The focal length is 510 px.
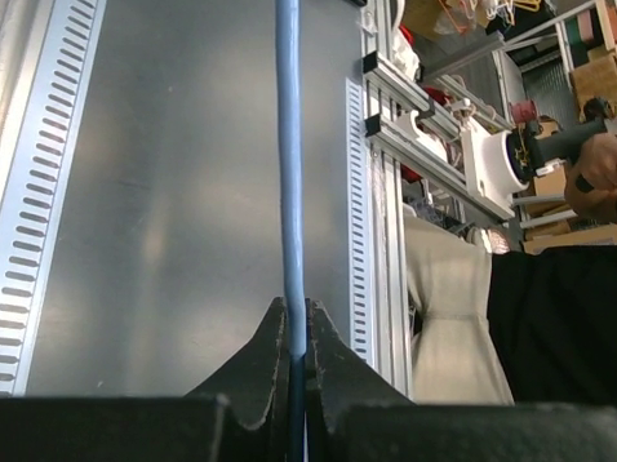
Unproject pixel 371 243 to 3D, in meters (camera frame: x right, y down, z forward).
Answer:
(0.081, 0.016, 0.654)

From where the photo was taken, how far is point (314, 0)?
0.69m

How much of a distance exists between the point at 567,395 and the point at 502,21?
2.53 m

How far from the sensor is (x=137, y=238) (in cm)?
41.0

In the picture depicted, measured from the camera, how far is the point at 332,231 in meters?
0.60

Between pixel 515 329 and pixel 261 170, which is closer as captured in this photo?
pixel 261 170

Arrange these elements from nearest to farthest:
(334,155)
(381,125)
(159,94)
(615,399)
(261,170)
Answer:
1. (159,94)
2. (261,170)
3. (334,155)
4. (381,125)
5. (615,399)

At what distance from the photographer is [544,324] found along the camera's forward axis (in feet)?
2.97

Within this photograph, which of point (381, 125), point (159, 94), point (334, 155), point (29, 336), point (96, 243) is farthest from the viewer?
point (381, 125)

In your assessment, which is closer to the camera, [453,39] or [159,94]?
[159,94]

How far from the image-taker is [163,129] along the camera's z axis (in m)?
0.46

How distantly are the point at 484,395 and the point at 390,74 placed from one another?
1.895 feet

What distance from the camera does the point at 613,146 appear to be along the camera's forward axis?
79.7 cm

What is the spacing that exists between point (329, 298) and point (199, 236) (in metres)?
0.18

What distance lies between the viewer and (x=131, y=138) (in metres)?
0.43

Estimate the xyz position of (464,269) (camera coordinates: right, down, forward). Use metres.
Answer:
(0.311, 0.076, 1.007)

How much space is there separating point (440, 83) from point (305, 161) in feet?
4.69

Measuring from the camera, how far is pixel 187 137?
0.47 meters

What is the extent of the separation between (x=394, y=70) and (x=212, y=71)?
349 millimetres

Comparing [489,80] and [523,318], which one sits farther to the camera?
[489,80]

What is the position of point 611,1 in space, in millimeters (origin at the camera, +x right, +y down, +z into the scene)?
(2215, -1677, 3642)

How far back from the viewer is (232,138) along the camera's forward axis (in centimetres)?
51.6

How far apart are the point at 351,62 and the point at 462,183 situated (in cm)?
28.8
